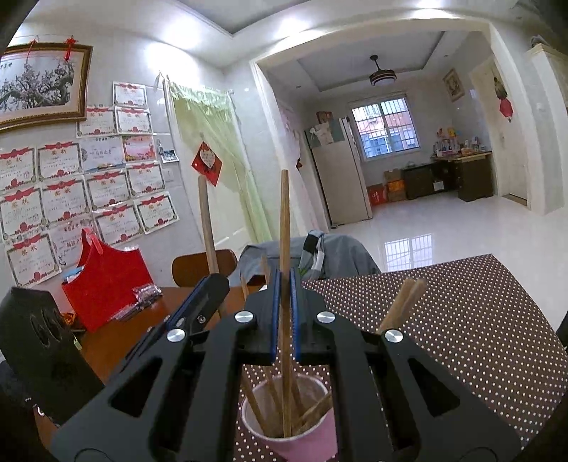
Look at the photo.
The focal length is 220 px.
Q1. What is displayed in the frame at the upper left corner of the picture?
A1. A picture of a tree

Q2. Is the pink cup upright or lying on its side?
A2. Upright

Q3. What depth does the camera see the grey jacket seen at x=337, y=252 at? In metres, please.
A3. ~0.64 meters

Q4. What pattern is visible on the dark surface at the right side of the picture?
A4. The dark surface is covered with a regular pattern of small, light-coloured dots.

